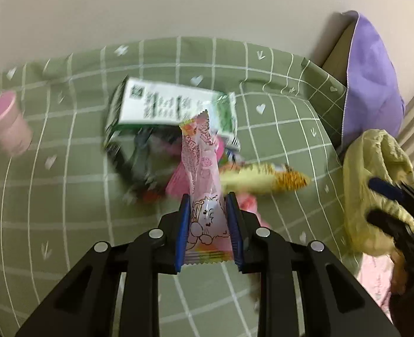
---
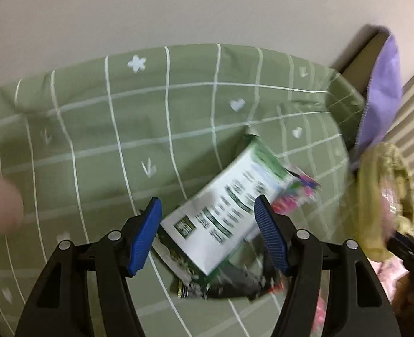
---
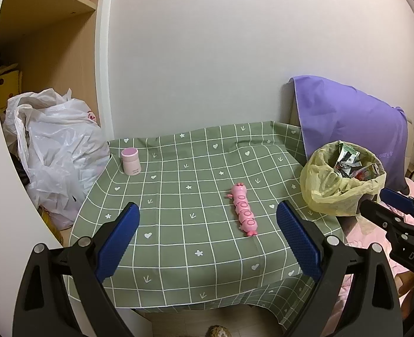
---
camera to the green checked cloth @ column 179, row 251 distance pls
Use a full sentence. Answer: The green checked cloth @ column 179, row 251 sits 30.5 cm from the camera.
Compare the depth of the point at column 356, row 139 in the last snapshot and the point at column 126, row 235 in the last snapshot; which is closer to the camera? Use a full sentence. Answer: Of the point at column 126, row 235 in the last snapshot and the point at column 356, row 139 in the last snapshot, the one nearer the lens is the point at column 126, row 235 in the last snapshot.
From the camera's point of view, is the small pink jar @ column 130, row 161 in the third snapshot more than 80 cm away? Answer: No.
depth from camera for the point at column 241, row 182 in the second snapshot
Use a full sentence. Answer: The photo places the point at column 241, row 182 in the second snapshot at a depth of 15.8 cm.
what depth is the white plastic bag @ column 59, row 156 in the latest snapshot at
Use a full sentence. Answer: The scene depth at the white plastic bag @ column 59, row 156 in the latest snapshot is 25.1 cm.
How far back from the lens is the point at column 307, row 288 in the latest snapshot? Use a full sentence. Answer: By my estimate, the point at column 307, row 288 in the latest snapshot is 37.0 cm from the camera.
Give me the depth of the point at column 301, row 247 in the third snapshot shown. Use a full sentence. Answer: The range from the camera to the point at column 301, row 247 in the third snapshot shown is 7.8 cm.
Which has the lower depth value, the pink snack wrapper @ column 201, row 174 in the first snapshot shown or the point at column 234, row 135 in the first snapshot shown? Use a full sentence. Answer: For the pink snack wrapper @ column 201, row 174 in the first snapshot shown versus the point at column 234, row 135 in the first snapshot shown, closer to the camera is the pink snack wrapper @ column 201, row 174 in the first snapshot shown.
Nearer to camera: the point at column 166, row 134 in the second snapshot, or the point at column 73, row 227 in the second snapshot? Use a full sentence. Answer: Of the point at column 166, row 134 in the second snapshot and the point at column 73, row 227 in the second snapshot, the shallower in depth is the point at column 73, row 227 in the second snapshot.
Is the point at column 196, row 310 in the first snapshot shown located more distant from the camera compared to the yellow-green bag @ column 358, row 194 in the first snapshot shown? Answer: No.
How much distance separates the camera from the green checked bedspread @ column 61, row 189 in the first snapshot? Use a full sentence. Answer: The camera is separated from the green checked bedspread @ column 61, row 189 in the first snapshot by 14.0 cm.
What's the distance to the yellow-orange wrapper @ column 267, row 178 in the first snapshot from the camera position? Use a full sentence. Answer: The scene depth at the yellow-orange wrapper @ column 267, row 178 in the first snapshot is 18.3 cm.
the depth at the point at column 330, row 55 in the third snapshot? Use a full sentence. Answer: The distance between the lens and the point at column 330, row 55 in the third snapshot is 47.3 cm.
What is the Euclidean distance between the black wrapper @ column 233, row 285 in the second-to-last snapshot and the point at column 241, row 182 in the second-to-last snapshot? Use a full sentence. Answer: The vector from the black wrapper @ column 233, row 285 in the second-to-last snapshot to the point at column 241, row 182 in the second-to-last snapshot has a length of 10.0 cm.
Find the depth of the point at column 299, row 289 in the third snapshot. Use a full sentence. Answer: The estimated depth of the point at column 299, row 289 in the third snapshot from the camera is 39.4 cm.
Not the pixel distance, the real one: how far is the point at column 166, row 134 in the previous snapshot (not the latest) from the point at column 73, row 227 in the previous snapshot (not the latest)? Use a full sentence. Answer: The actual distance between the point at column 166, row 134 in the previous snapshot (not the latest) and the point at column 73, row 227 in the previous snapshot (not the latest) is close to 12.0 cm.
